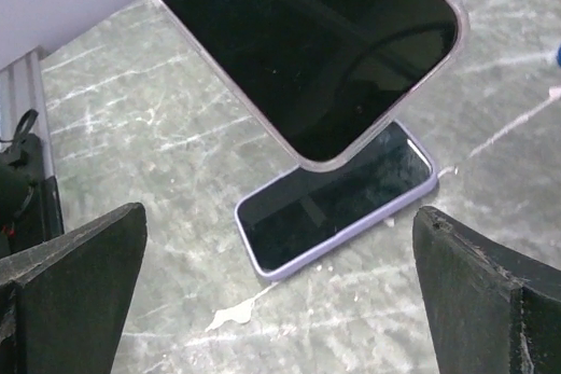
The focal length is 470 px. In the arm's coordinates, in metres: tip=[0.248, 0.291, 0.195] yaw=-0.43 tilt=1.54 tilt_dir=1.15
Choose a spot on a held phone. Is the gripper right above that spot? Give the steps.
Held phone: pixel (285, 9)
Going straight down, the gripper lands at: (390, 362)
Gap right in the image: about 0.013 m, after correcting for the viewing angle (in raw pixels, the point is left of the landing spot)
Gap up in the image: about 0.063 m
Image right, in the arm's axes = (cos(yaw), sin(yaw)) = (cos(-0.43), sin(-0.43)) = (0.909, -0.417)
Image up, in the arm's axes = (-sin(yaw), cos(yaw)) = (0.417, 0.909)
Move = gap right * image right + gap up * image up = 0.013 * (0.909, -0.417) + 0.063 * (0.417, 0.909) = (0.038, 0.052) m
New position = tip + move = (0.248, 0.291) + (0.038, 0.052) = (0.286, 0.343) m
Length of the move = sqrt(0.038^2 + 0.052^2) = 0.064 m
Lined up (within 0.02 m)? 0.064 >= 0.02, so no
